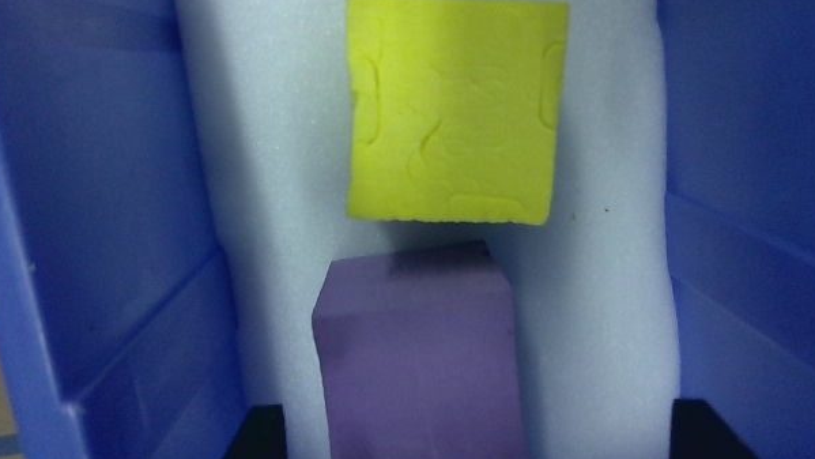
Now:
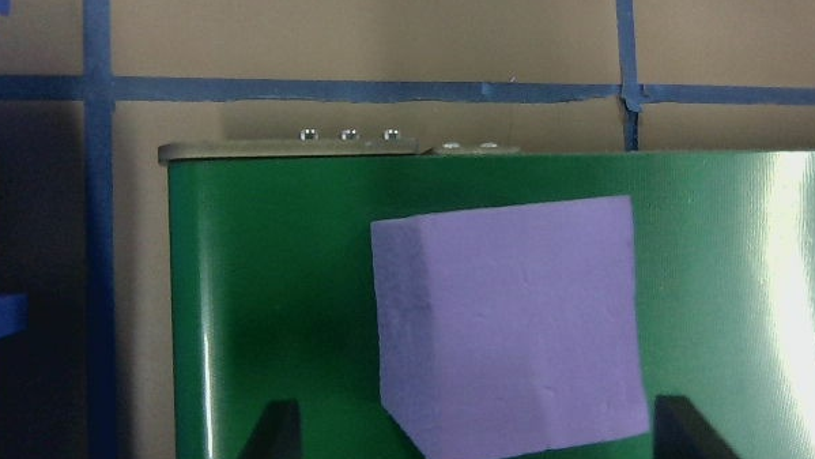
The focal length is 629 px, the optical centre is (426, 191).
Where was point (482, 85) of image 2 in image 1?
out of view
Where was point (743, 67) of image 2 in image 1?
out of view
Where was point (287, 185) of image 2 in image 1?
out of view
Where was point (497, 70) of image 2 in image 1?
out of view
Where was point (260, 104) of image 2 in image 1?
out of view
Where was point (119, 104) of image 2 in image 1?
out of view
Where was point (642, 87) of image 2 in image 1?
out of view
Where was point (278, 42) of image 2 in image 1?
out of view
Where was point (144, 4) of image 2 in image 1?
out of view
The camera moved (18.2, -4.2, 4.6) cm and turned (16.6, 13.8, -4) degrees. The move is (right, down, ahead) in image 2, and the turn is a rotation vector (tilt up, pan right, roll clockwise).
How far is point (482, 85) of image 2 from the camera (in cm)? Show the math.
Match in image 1: out of view, so can't triangulate
Depth ≈ 29.6 cm
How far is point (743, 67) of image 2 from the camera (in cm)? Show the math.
Match in image 1: out of view, so can't triangulate
Depth ≈ 33.6 cm
